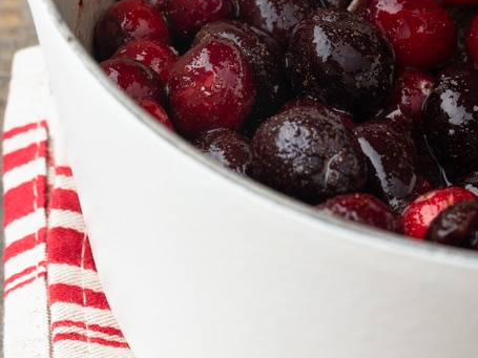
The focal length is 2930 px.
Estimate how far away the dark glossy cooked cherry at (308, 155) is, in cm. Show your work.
Endpoints: (252, 160), (365, 161)
True size ≈ 2.3 cm
Size in the image = √((365 - 252)² + (161 - 160)²) = 113 px
Distance = focal length × true size / size in the image = 2930 × 2.3 / 113 = 59.6 cm
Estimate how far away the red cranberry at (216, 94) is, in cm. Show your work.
Endpoints: (211, 37), (211, 130)
True size ≈ 2.0 cm
Size in the image = 130 - 37 = 93 px
Distance = focal length × true size / size in the image = 2930 × 2.0 / 93 = 63.0 cm
